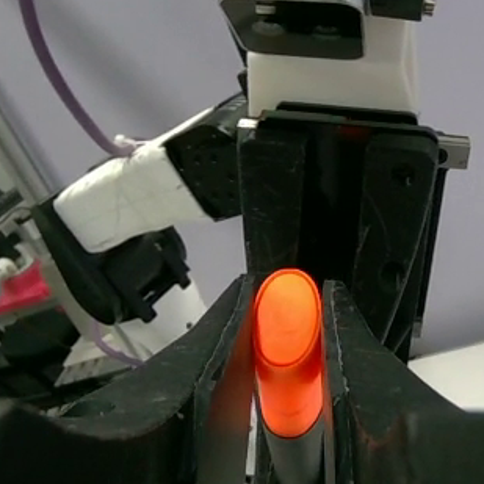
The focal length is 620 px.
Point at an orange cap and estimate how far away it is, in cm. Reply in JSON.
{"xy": [287, 306], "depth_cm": 13.3}
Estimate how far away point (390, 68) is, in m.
0.199
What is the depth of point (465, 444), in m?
0.033
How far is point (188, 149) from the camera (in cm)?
34.6
